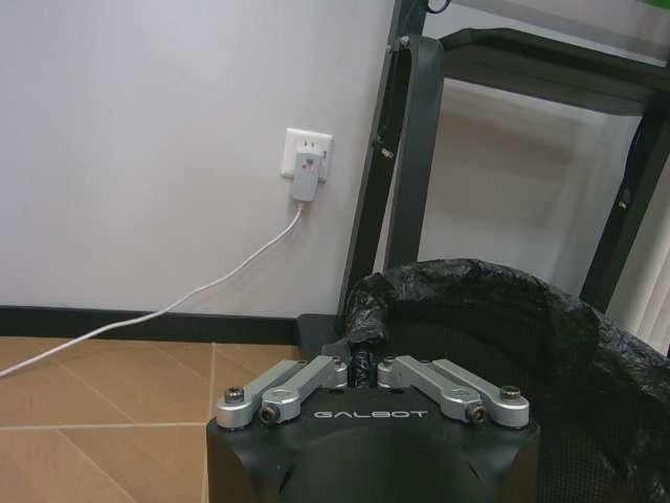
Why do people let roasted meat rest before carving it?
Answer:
Resting helps the meat hold on to its juices, so less runs out when it is cut.
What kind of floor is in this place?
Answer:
A tiled floor
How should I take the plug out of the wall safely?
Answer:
Grip the plug body with dry hands and pull it straight out, rather than tugging on the cord.
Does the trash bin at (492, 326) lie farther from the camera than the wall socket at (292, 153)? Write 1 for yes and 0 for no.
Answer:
0
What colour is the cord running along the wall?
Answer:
The cord is white.
